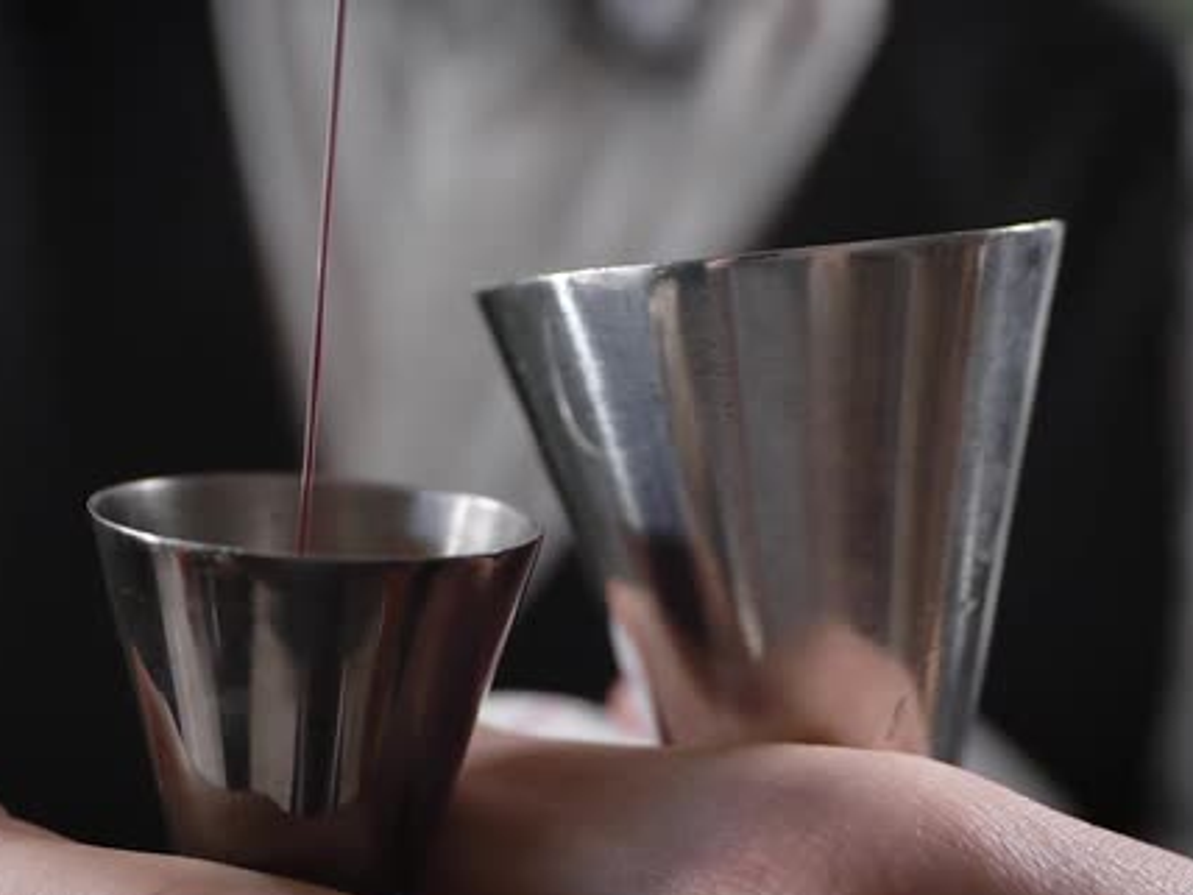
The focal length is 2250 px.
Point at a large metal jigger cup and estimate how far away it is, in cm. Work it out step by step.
Pixel: (793, 469)
Endpoints: (692, 263), (932, 754)
Size in the image = √((932 - 692)² + (754 - 263)²) = 547 px
Real size ≈ 4.9 cm
Distance = focal length × real size / size in the image = 2250 × 4.9 / 547 = 20.2 cm
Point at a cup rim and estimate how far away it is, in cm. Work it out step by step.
Pixel: (776, 257)
Endpoints: (475, 291), (1066, 224)
Size in the image = √((1066 - 475)² + (291 - 224)²) = 595 px
Real size ≈ 5.1 cm
Distance = focal length × real size / size in the image = 2250 × 5.1 / 595 = 19.3 cm
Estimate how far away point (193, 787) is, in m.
0.197
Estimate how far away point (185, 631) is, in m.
0.187
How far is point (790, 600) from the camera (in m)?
0.205
